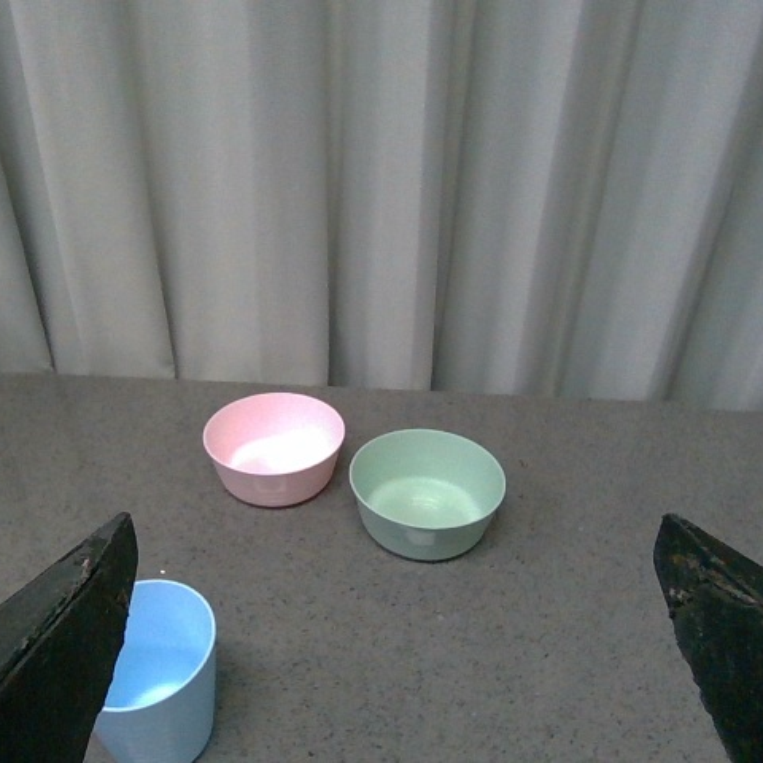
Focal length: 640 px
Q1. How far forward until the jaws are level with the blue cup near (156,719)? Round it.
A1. 10 centimetres.

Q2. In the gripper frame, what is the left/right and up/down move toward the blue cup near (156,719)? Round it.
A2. 9 centimetres left, 21 centimetres down.

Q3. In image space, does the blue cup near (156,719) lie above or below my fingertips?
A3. Below.

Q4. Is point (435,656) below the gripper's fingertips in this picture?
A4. Yes.

